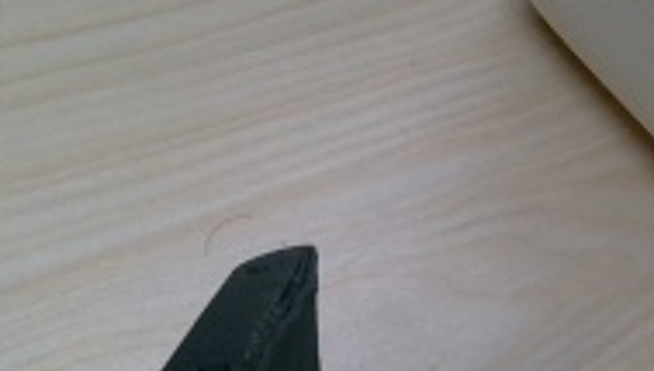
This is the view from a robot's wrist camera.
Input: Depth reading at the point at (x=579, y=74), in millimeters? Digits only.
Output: 212
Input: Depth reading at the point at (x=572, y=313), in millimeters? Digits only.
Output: 162
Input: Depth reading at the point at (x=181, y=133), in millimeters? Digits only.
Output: 202
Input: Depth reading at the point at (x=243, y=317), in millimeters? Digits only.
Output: 84
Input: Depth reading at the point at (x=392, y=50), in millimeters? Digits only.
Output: 220
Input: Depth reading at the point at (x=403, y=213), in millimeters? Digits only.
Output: 182
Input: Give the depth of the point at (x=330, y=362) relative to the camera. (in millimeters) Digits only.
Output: 158
